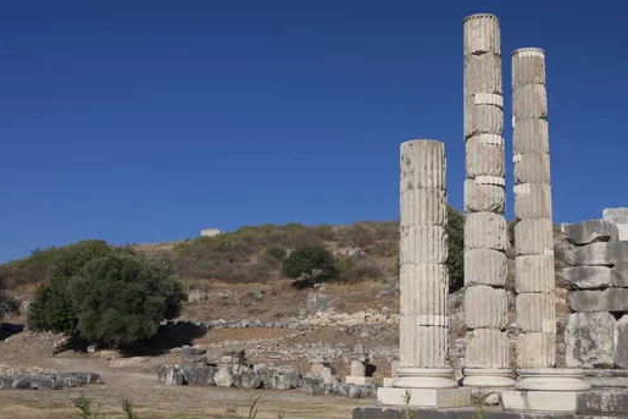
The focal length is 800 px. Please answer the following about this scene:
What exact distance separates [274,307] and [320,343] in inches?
543

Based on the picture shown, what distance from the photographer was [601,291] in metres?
18.8

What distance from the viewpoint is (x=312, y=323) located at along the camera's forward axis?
4351 cm

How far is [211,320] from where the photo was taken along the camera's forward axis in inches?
1972

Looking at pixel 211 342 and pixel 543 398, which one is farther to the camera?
pixel 211 342

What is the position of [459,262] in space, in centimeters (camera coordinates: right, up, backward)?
(793, -287, -4380)

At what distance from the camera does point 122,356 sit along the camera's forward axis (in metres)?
38.4

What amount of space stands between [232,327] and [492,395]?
29.5 metres

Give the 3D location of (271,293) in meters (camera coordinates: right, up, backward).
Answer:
(-3.05, -6.02, -57.42)

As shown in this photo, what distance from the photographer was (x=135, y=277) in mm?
41156

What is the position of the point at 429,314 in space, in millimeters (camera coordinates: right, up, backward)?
(2076, -1880, -14356)

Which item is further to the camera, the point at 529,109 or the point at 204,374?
the point at 204,374

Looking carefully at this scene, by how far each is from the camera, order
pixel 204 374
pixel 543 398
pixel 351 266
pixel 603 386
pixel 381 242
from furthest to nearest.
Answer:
pixel 381 242
pixel 351 266
pixel 204 374
pixel 603 386
pixel 543 398

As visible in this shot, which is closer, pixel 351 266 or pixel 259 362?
pixel 259 362

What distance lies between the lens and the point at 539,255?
1757 cm

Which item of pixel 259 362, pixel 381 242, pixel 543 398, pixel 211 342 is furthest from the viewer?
pixel 381 242

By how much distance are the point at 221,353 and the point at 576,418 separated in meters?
26.2

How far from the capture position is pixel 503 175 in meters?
18.1

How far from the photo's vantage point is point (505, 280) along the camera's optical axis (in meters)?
17.7

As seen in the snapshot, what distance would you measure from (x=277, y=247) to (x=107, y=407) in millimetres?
56525

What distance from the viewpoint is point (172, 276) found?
45.0m

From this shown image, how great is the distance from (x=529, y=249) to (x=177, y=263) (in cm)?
6061

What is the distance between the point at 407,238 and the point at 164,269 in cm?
3158
